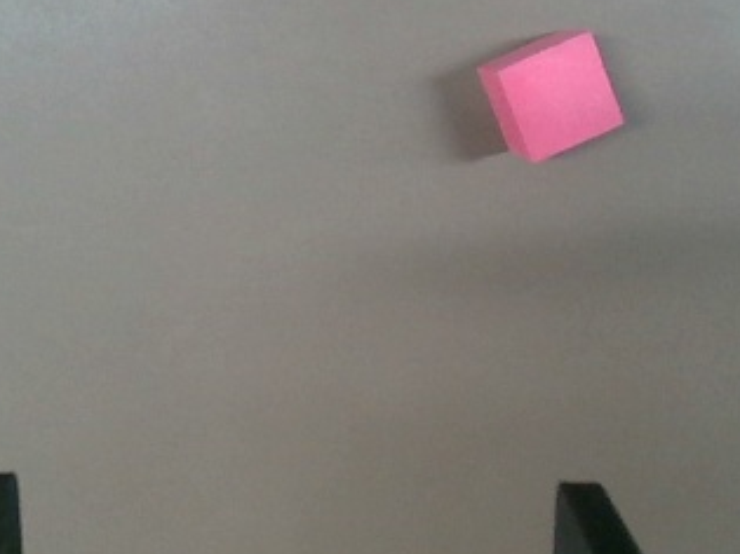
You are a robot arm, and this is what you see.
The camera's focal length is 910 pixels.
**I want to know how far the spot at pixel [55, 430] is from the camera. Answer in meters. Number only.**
0.622

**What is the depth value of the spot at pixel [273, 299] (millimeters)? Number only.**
608

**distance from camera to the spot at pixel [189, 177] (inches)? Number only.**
22.9

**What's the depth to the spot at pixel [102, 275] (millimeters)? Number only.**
596

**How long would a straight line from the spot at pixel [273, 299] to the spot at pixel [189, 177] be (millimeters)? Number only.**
98

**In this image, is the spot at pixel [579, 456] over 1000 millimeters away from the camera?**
no

